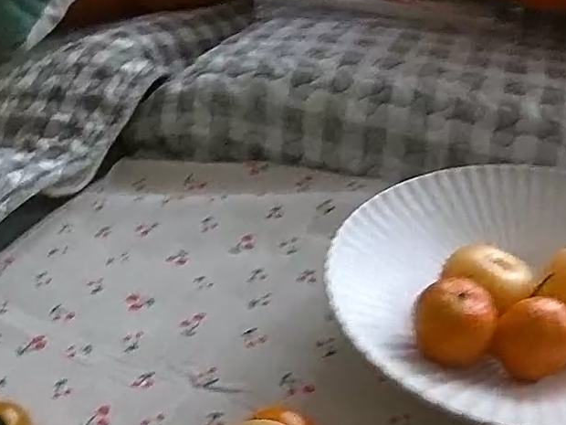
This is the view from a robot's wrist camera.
### How wide is the small orange at (452, 308), so I know how far to open the claw?
1.4 inches

### The small orange at (452, 308) is how far from the cherry-print cloth at (163, 308)?
6.8 inches

### Please tell me whether the small orange at (452, 308) or the cherry-print cloth is farther from the camera.
The cherry-print cloth

